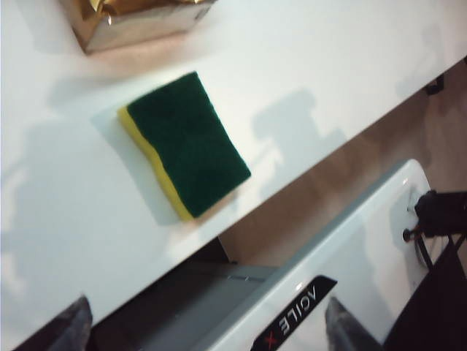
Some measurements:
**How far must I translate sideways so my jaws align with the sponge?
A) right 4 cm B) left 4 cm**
B) left 4 cm

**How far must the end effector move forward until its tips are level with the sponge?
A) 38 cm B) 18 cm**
B) 18 cm

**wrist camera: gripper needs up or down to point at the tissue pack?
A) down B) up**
B) up

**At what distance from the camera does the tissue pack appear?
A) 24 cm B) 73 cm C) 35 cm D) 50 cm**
A) 24 cm

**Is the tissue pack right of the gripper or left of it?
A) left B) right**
A) left

